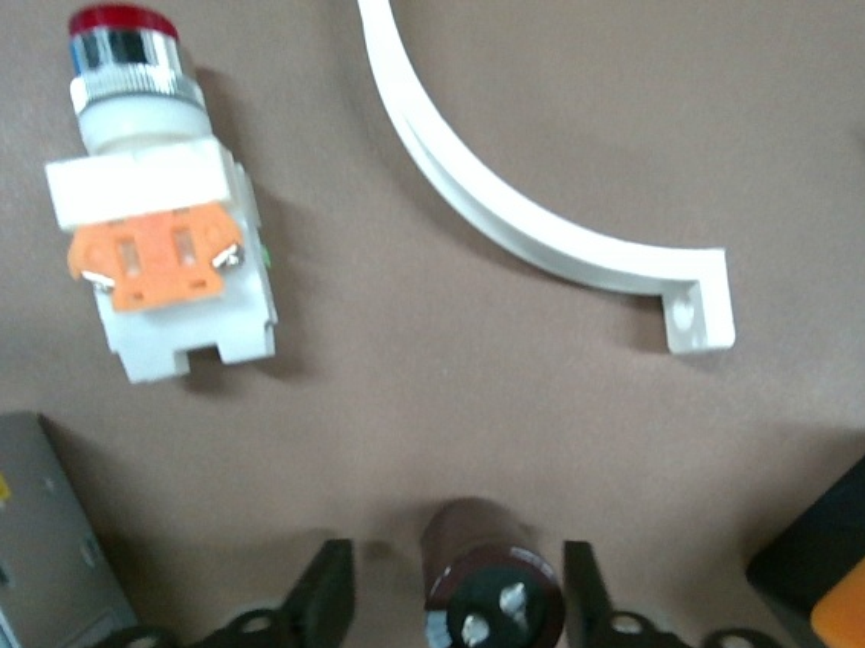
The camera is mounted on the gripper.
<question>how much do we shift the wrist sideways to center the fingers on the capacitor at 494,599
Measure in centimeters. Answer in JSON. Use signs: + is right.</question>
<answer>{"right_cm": 1.0}</answer>
